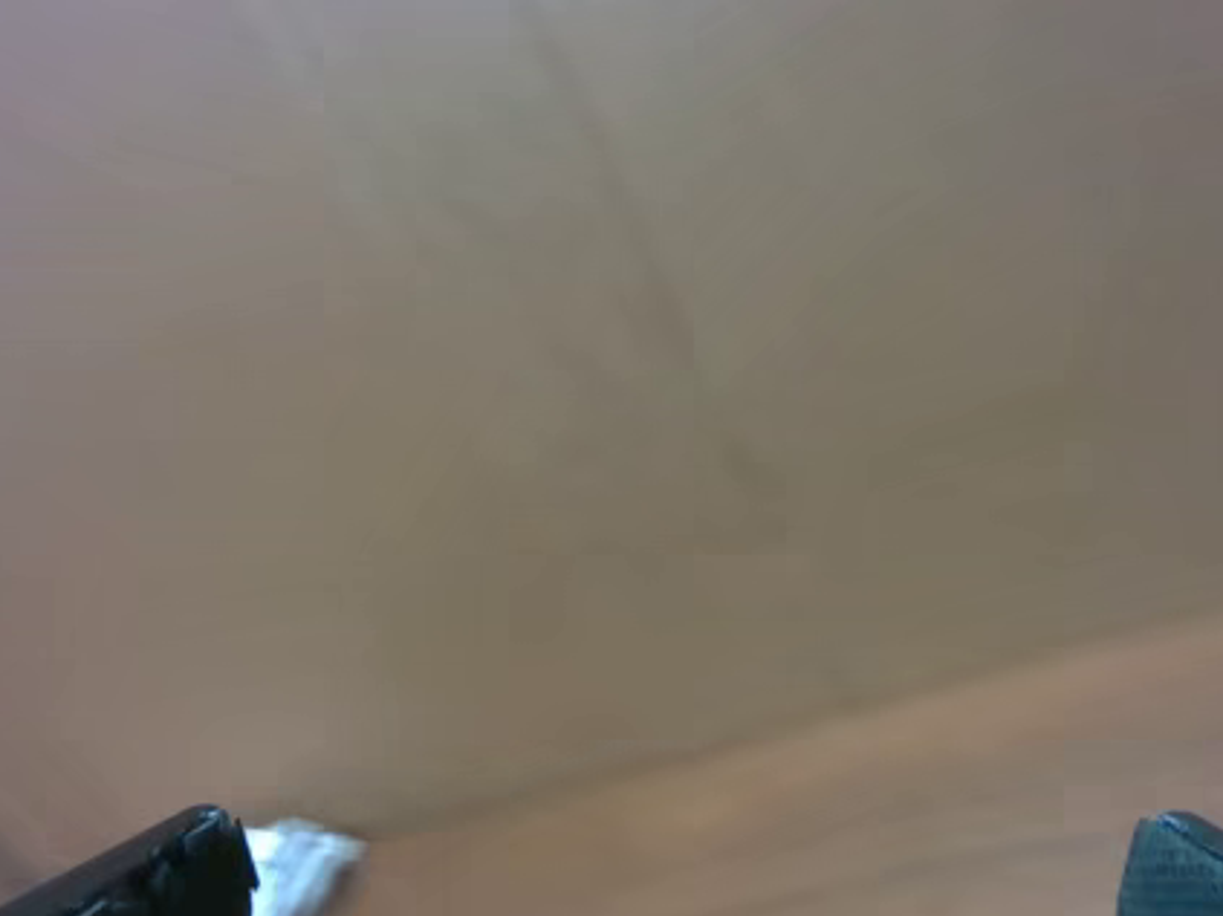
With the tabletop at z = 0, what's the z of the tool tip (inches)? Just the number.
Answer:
12.4
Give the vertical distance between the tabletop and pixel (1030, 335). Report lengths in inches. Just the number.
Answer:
8.6
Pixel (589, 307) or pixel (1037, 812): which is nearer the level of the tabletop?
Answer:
pixel (1037, 812)
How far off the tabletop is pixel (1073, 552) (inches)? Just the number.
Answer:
3.0
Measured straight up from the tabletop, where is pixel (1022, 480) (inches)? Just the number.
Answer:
5.3
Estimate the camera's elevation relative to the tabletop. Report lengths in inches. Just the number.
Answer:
14.6
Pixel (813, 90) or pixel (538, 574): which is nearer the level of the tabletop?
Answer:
pixel (538, 574)
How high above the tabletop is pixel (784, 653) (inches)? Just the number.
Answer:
2.7
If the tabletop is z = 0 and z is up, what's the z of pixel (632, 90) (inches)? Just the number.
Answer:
17.0
